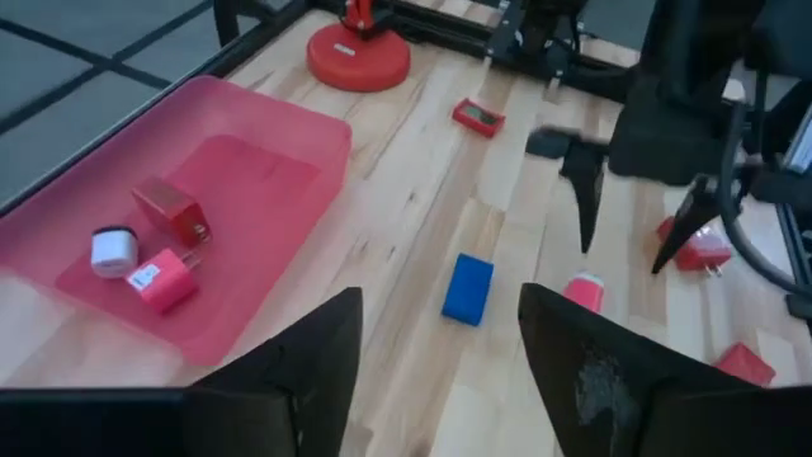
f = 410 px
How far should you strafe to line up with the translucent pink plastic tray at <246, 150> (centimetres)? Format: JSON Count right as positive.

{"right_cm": -19.8}

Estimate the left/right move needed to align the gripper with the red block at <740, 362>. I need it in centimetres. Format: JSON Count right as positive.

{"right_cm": 28.8}

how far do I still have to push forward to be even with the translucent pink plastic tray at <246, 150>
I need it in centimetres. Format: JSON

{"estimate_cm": 37.9}

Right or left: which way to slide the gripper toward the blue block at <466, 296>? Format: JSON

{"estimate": "right"}

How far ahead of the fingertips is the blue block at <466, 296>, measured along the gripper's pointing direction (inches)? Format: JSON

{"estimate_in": 9.2}

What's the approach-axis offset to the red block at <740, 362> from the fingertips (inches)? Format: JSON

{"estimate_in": 8.2}

